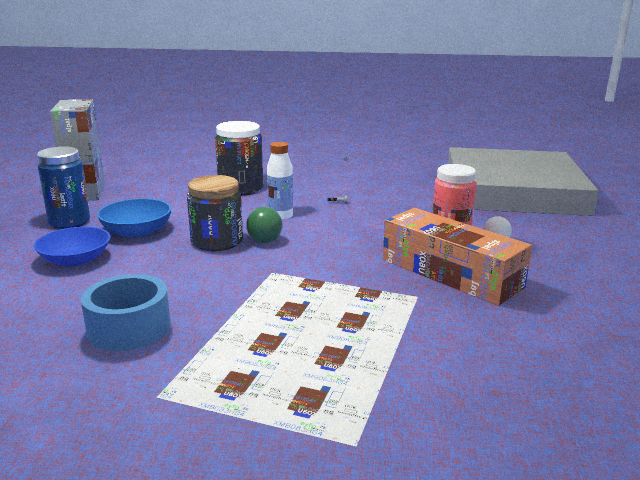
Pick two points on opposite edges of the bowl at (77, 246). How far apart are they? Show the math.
Actual size: about 10.7 cm
Edge pixels: (34, 246), (106, 246)
Size in the image = 106 - 34 = 72 px
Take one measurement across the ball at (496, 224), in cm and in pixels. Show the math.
Actual size: about 3.8 cm
Edge pixels: (487, 221), (511, 229)
Size in the image = sqrt((511 - 487)^2 + (229 - 221)^2) = 25 px
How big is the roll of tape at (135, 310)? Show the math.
Actual size: about 9.3 cm
Edge pixels: (84, 318), (168, 306)
Size in the image = sqrt((168 - 84)^2 + (318 - 306)^2) = 85 px
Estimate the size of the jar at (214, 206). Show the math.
Actual size: about 11.6 cm
Edge pixels: (213, 175), (216, 250)
Size in the image = sqrt((216 - 213)^2 + (250 - 175)^2) = 75 px
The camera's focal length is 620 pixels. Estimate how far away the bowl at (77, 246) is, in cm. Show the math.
Distance = focal length * actual size / size in the image = 620 * 10.7 / 72 = 92.1 cm
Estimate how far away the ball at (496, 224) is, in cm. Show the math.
Distance = focal length * actual size / size in the image = 620 * 3.8 / 25 = 94.2 cm
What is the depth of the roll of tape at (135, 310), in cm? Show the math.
Distance = focal length * actual size / size in the image = 620 * 9.3 / 85 = 67.8 cm
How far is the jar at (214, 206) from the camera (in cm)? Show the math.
Distance = focal length * actual size / size in the image = 620 * 11.6 / 75 = 95.9 cm
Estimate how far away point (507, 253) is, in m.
0.79
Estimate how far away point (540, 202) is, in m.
1.10
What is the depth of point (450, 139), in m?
1.58
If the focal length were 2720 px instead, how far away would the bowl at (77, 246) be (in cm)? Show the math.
Distance = focal length * actual size / size in the image = 2720 * 10.7 / 72 = 404.2 cm
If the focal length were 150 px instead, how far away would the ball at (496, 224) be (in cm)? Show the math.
Distance = focal length * actual size / size in the image = 150 * 3.8 / 25 = 22.8 cm
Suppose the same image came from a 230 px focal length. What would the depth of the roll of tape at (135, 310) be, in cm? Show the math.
Distance = focal length * actual size / size in the image = 230 * 9.3 / 85 = 25.2 cm
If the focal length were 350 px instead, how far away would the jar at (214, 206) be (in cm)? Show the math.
Distance = focal length * actual size / size in the image = 350 * 11.6 / 75 = 54.1 cm
